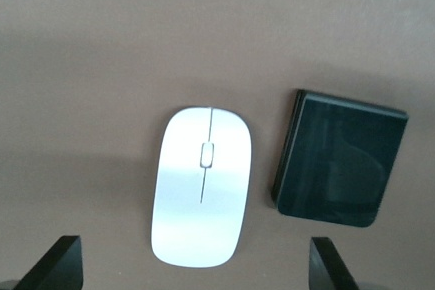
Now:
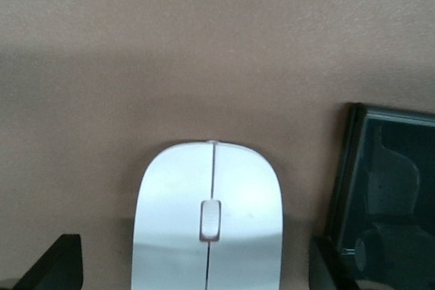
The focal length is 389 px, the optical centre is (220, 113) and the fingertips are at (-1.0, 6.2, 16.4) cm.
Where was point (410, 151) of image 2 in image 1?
[332, 121]
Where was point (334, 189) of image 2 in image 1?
[284, 143]
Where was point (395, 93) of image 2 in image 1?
[326, 84]
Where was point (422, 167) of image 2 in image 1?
[339, 131]
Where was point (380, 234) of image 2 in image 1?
[309, 172]
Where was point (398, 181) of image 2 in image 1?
[323, 139]
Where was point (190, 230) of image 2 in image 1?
[194, 160]
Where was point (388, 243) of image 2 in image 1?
[314, 178]
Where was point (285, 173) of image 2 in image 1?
[254, 130]
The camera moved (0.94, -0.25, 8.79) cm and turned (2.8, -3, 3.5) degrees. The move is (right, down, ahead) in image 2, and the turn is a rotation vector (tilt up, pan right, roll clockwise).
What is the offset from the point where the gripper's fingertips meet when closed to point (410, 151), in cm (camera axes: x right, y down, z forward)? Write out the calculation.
Match in image 1: (332, 121)
Lens distortion: small
Corrected for the turn = (332, 121) rotated by (-2.8, 3, -3.5) degrees = (356, 133)
Shift in x = 356 - 410 = -54 px
Pixels from centre = 356 - 220 = 136 px
Depth = (focal length * move right - pixels from centre * move ahead) / shift = (389 * 0.94 - 136 * 8.79) / (-54) = (365.66 - 1195.44) / (-54) = -829.78 / (-54) = 15.4 cm
Right of the camera = (x - centre x) * depth / focal length = (410 - 220) * 15.4 / 389 = 7.5 cm
Down from the camera = (y - centre y) * depth / focal length = (151 - 113) * 15.4 / 389 = 1.5 cm
From the fingertips = (right, down, depth) - fingertips = (7.5, 1.5, 15.4) - (-1.0, 6.2, 16.4) = (8.5, -4.7, -1.0) cm
If I closed now, would that point be between the fingertips? no
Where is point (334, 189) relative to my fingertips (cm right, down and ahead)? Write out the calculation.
Match in image 1: (284, 143)
Lens distortion: small
Corrected for the turn = (284, 143) rotated by (-2.8, 3, -3.5) degrees = (308, 158)
Shift in y = 158 - 189 = -31 px
Pixels from centre = 158 - 113 = 45 px
Depth = (focal length * move down - pixels from centre * move ahead) / shift = (389 * (-0.25) - 45 * 8.79) / (-31) = (-97.25 - 395.55) / (-31) = -492.8 / (-31) = 15.9 cm
Right of the camera = (x - centre x) * depth / focal length = (334 - 220) * 15.9 / 389 = 4.7 cm
Down from the camera = (y - centre y) * depth / focal length = (189 - 113) * 15.9 / 389 = 3.1 cm
From the fingertips = (right, down, depth) - fingertips = (4.7, 3.1, 15.9) - (-1.0, 6.2, 16.4) = (5.7, -3.1, -0.5) cm
If I closed now, would that point be between the fingertips? no
